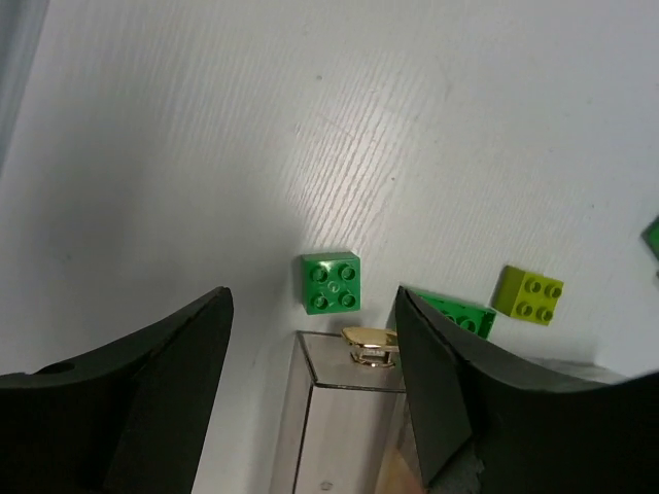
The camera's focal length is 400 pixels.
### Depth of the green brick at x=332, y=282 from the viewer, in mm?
229 mm from the camera.

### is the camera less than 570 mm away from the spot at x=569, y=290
Yep.

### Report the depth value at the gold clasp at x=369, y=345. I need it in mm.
About 213 mm from the camera.

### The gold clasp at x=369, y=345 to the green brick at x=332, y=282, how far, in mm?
Around 41 mm.

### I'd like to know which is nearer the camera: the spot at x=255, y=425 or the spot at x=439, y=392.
Closer: the spot at x=439, y=392

